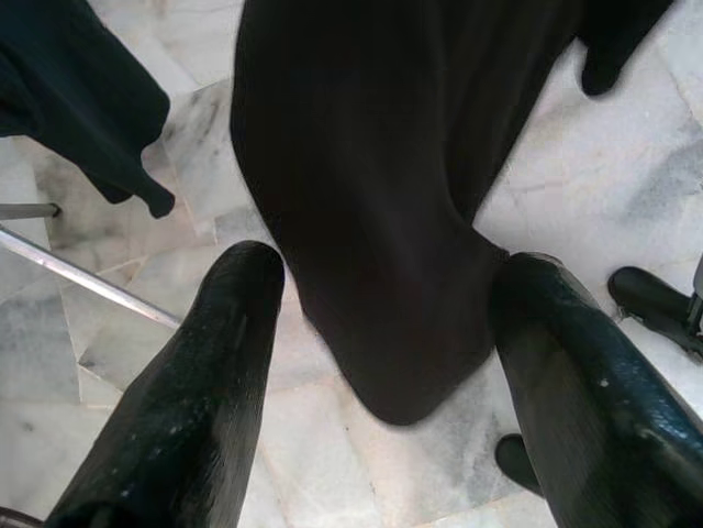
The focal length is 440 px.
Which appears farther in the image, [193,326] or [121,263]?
[121,263]

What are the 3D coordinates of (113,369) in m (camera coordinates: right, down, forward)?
(-0.445, 0.194, 0.821)

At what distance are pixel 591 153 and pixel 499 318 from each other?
0.744 meters

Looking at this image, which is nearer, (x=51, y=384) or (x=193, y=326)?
(x=193, y=326)

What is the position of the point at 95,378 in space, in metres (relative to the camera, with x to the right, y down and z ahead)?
(-0.490, 0.217, 0.838)

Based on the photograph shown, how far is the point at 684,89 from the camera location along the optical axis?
70.9 centimetres

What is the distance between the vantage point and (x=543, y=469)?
0.240 feet

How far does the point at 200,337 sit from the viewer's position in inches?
2.55

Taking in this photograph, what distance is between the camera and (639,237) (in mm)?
676

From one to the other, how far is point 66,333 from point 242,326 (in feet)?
3.197

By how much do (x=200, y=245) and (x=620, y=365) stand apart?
83.0cm

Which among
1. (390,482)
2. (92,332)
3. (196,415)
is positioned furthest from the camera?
(92,332)

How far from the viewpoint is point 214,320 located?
6.9cm

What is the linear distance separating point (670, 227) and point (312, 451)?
2.140 ft

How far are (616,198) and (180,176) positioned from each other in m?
0.779

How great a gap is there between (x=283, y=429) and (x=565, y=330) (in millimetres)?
706

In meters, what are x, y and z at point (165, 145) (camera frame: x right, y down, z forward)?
(-0.378, -0.242, 0.893)

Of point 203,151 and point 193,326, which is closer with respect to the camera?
point 193,326

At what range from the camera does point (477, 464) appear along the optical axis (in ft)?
2.106

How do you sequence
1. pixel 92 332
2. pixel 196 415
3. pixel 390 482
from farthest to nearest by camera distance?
pixel 92 332 > pixel 390 482 > pixel 196 415

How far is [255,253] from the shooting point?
0.281 ft

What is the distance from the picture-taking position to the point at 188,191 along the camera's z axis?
859 millimetres

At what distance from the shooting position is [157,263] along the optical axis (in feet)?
2.737
